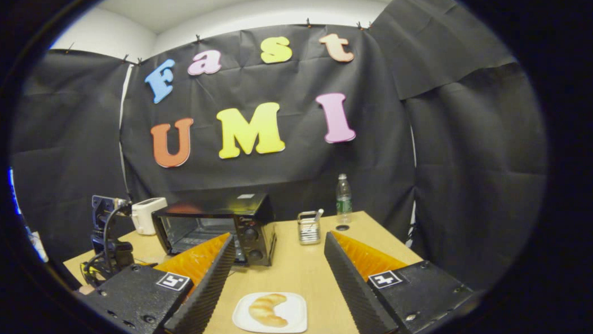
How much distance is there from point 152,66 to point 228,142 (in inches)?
41.96

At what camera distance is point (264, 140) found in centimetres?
92.5

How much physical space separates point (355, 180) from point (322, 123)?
37.5 centimetres

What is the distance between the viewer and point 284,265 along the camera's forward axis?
437mm

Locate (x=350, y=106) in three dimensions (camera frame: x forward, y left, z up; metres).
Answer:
(0.897, -0.299, 0.362)

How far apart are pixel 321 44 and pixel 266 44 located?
36.7cm

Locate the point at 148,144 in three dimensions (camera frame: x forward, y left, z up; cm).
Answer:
(84.2, 91.7, 16.2)

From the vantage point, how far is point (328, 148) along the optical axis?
0.899 meters

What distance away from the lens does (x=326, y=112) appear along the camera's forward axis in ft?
2.970

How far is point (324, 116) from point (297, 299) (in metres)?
0.883

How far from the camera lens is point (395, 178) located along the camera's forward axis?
0.874 meters

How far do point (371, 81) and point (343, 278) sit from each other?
1.125 m

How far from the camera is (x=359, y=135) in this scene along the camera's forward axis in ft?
2.973

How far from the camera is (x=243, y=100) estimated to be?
3.066 feet

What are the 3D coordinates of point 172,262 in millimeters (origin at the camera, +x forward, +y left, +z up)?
(78, 76, -70)

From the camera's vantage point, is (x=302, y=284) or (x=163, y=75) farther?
(x=163, y=75)

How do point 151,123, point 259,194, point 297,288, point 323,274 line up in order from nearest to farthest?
point 297,288, point 323,274, point 259,194, point 151,123

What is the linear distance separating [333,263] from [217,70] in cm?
122.3

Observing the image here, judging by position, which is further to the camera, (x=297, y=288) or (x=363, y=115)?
(x=363, y=115)

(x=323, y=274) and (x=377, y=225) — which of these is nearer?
(x=323, y=274)

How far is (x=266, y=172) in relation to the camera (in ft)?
2.976

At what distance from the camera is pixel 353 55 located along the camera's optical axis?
0.922 metres

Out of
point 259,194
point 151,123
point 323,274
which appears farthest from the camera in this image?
point 151,123
